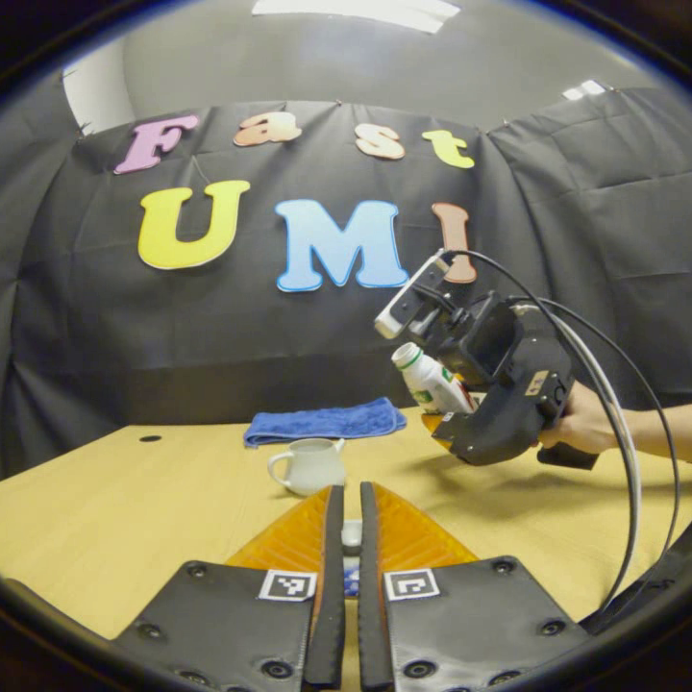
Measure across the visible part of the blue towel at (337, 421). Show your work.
Actual span ≈ 35.4 cm
Endpoints: (244, 433), (401, 414)
Span in the image = √((401 − 244)² + (433 − 414)²) = 158 px
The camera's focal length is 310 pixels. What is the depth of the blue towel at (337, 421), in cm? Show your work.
Depth = focal length × actual span ÷ span in the image = 310 × 35.4 ÷ 158 = 69.5 cm
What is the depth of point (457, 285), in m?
0.920
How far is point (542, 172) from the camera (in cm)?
79.0
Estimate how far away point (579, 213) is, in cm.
69.3
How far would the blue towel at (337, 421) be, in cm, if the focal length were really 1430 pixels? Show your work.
Depth = focal length × actual span ÷ span in the image = 1430 × 35.4 ÷ 158 = 320.4 cm
